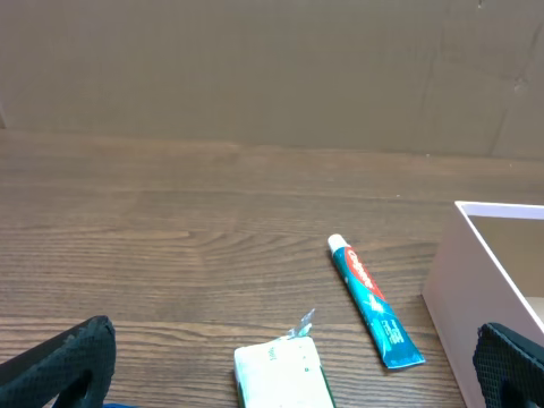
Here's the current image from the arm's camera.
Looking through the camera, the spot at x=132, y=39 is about 20.9 in away.
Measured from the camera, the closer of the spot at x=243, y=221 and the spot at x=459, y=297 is the spot at x=459, y=297.
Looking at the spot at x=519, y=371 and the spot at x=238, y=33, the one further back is the spot at x=238, y=33.
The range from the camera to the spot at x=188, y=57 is 21.3 in.
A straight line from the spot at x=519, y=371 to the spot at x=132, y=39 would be 23.0 in long.
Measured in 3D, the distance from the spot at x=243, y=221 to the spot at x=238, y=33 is 10.9 in.
